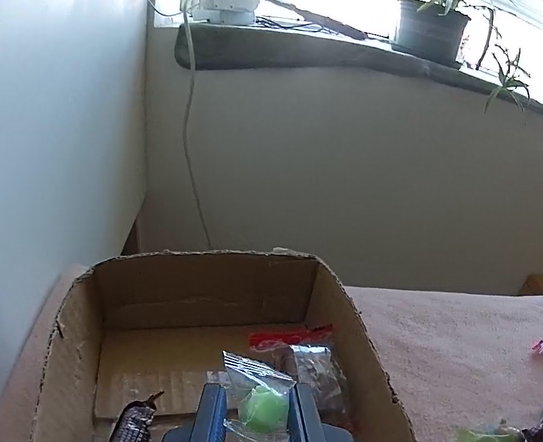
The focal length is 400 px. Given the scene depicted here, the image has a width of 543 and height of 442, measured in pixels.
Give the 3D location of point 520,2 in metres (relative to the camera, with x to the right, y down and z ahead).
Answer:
(1.018, -0.964, 1.217)

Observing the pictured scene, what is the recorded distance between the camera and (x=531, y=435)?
19.9cm

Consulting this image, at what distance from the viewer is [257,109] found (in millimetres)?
667

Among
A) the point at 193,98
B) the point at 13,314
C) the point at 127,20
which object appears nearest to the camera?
the point at 13,314

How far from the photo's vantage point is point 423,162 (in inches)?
28.67

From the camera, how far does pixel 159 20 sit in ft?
1.946

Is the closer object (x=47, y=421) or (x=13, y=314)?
(x=47, y=421)

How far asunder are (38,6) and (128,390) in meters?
0.295

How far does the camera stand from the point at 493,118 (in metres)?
0.691

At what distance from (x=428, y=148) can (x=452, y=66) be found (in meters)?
0.178

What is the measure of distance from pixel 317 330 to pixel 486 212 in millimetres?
716

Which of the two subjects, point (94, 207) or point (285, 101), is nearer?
point (94, 207)

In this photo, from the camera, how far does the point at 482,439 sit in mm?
208

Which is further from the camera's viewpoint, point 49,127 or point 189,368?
point 49,127

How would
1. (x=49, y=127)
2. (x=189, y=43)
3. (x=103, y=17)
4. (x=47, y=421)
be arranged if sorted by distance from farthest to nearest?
(x=189, y=43)
(x=103, y=17)
(x=49, y=127)
(x=47, y=421)

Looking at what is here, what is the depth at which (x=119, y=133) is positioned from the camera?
0.525 m

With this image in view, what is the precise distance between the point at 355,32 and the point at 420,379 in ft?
3.076

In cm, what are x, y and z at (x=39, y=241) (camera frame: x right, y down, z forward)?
(-19.6, 1.0, 29.4)

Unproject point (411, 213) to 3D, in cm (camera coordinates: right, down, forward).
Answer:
(28.7, -2.2, 77.9)

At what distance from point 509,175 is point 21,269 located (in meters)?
0.878

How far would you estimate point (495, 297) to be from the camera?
1.213 feet

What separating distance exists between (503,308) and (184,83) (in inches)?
22.72

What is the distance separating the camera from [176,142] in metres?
0.683
